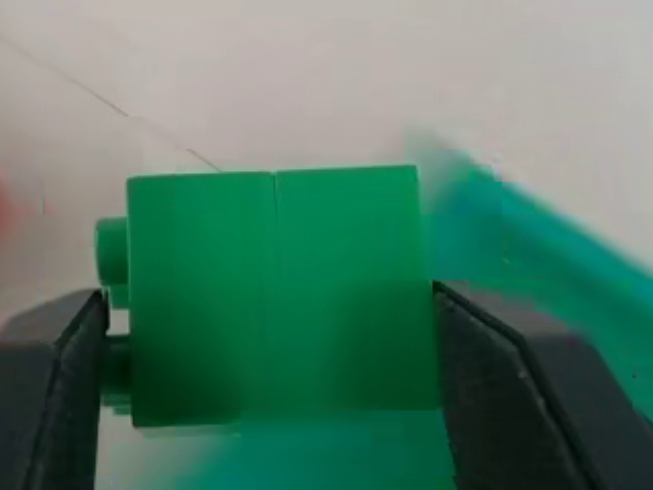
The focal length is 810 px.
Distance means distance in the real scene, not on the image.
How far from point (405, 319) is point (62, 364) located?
44mm

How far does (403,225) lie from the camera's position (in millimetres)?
102

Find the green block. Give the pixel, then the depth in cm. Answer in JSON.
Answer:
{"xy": [278, 295], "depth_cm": 9.7}

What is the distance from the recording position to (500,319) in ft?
0.276

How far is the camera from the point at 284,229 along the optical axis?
99 mm

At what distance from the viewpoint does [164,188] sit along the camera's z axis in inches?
3.90

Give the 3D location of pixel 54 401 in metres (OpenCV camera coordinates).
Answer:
(-0.024, 0.014, 0.068)

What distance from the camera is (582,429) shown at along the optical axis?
0.067 meters

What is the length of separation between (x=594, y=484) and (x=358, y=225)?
4.5 cm

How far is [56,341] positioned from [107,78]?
23.5 centimetres

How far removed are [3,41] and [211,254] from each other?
9.18 inches

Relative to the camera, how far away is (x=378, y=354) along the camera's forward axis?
0.098 meters

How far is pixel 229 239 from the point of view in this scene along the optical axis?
0.098m

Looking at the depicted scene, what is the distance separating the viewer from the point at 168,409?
0.094 m

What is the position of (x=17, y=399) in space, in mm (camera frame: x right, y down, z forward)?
(-26, 13, 66)
